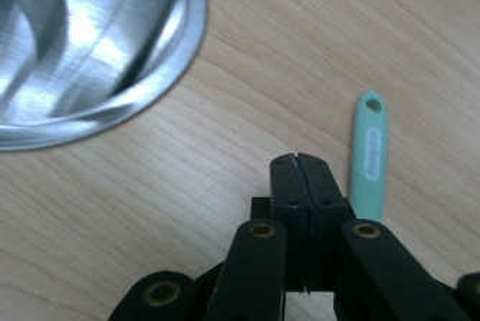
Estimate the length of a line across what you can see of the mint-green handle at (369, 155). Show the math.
Physical size ≈ 1.5 cm
Endpoints: (351, 154), (385, 156)
Size in the image = √((385 - 351)² + (156 - 154)²) = 34 px
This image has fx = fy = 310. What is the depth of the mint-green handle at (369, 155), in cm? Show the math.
Depth = focal length · physical size / size in the image = 310 · 1.5 / 34 = 13.7 cm
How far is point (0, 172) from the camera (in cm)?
11.3
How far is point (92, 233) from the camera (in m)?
0.11
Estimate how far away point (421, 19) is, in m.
0.18
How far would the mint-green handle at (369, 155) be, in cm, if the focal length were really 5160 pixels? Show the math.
Depth = focal length · physical size / size in the image = 5160 · 1.5 / 34 = 227.6 cm
